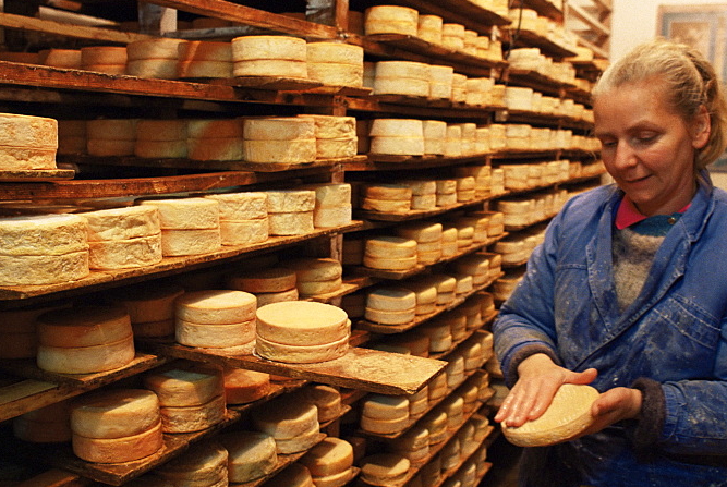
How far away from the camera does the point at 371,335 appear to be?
3.81m

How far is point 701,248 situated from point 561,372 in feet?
1.69

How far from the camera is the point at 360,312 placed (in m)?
3.80

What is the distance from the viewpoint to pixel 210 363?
87.8 inches

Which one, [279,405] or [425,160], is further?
[425,160]

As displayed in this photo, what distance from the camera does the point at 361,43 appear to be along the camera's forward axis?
3327 millimetres

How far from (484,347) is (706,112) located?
3.12 metres

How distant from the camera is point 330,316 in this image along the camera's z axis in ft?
7.49

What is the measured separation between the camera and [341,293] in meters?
3.19

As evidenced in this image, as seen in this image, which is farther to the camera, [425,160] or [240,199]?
[425,160]

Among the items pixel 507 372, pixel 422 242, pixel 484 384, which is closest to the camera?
pixel 507 372

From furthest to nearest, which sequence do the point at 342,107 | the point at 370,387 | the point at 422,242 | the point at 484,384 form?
the point at 484,384 > the point at 422,242 > the point at 342,107 > the point at 370,387

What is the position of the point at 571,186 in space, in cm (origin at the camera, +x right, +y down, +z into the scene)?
(229, -62, 802)

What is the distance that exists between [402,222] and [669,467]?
2.18 meters

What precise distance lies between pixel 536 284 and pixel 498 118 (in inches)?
119

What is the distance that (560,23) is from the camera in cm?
638

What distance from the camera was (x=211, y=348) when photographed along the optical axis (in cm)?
233

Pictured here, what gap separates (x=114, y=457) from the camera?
216cm

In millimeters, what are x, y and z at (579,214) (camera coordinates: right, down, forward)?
(685, -93, 2315)

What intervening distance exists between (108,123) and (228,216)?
2.50ft

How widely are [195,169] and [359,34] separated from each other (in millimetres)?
1101

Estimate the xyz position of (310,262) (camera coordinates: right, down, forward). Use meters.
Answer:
(-0.22, 0.08, 3.11)
